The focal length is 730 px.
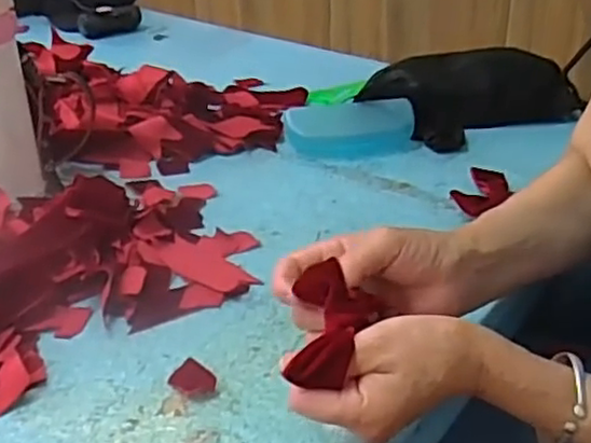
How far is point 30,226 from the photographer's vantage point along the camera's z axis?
25.14 inches

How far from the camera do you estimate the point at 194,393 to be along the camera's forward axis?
528 millimetres

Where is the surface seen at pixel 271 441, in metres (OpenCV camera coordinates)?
(-0.016, 0.146, 0.492)

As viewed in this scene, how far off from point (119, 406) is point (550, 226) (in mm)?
347

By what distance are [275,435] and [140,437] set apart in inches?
3.56

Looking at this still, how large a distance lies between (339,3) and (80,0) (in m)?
1.155

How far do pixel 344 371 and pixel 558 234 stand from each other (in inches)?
9.34

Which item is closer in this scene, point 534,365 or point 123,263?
point 534,365

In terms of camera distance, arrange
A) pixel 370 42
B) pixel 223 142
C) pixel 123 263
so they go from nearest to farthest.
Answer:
pixel 123 263 < pixel 223 142 < pixel 370 42

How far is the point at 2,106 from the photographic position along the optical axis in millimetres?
713

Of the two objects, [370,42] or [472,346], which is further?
[370,42]

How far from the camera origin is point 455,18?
2057 mm

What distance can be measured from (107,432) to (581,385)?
0.311m

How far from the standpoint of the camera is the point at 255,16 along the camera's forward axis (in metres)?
2.482

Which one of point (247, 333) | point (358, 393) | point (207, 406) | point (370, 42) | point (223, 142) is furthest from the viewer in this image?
point (370, 42)

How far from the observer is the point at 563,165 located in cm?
62.1

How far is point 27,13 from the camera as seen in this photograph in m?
1.316

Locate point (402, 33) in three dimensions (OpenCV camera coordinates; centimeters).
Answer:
(32.6, -57.0, 218.6)

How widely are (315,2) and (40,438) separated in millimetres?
1989

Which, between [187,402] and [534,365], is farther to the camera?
[187,402]

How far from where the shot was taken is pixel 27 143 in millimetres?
748

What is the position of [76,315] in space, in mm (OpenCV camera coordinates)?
(-181, 77, 612)

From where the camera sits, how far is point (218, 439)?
0.494 m
